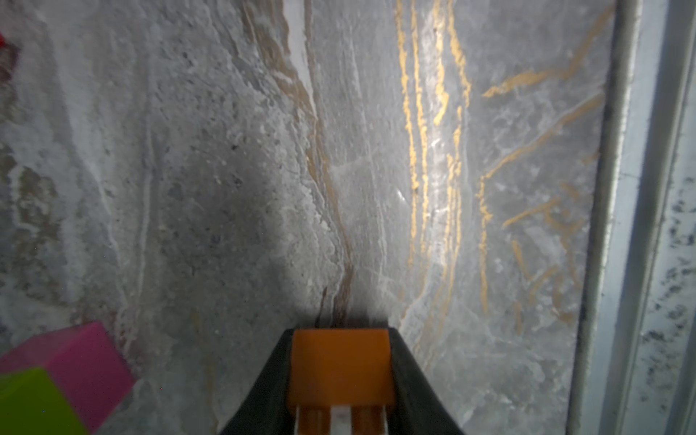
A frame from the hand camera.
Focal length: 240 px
Seen from the camera, point 625,116 lies at a depth of 73 mm.
In this image, the depth of point 477,265 is roughly 85 mm.
The estimated depth of point 113,33 from the camera is 64 mm.
